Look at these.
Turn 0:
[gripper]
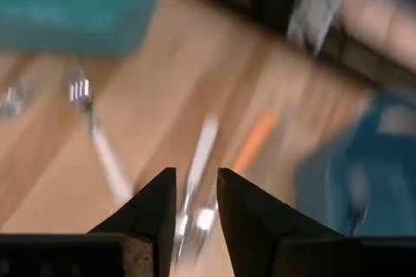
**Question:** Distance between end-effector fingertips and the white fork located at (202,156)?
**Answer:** 21.2 cm

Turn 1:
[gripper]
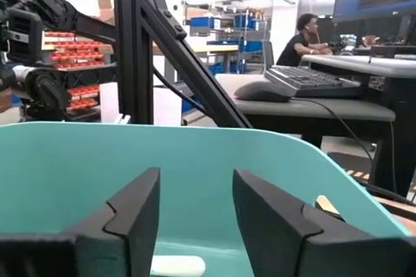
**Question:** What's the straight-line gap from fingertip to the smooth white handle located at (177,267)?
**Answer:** 14.9 cm

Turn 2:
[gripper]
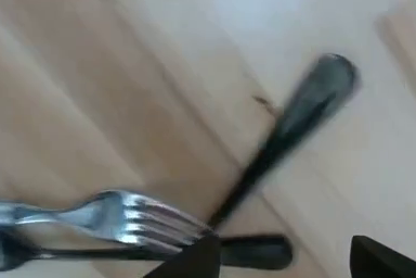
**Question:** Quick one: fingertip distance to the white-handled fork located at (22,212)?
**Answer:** 10.9 cm

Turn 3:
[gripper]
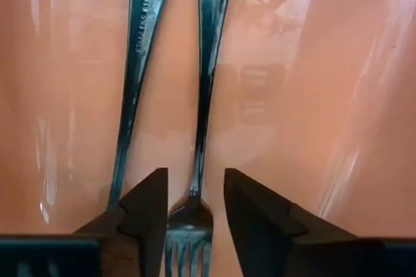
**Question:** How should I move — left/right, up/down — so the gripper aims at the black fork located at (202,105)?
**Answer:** Right: 0.4 cm, up: 2.4 cm

